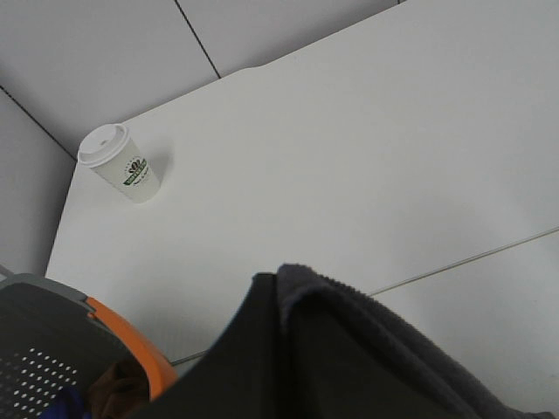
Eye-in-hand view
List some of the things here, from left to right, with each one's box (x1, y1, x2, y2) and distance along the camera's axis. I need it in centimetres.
- white paper cup: [78, 124, 160, 203], 66.0 cm
- brown cloth: [86, 360, 149, 419], 42.9 cm

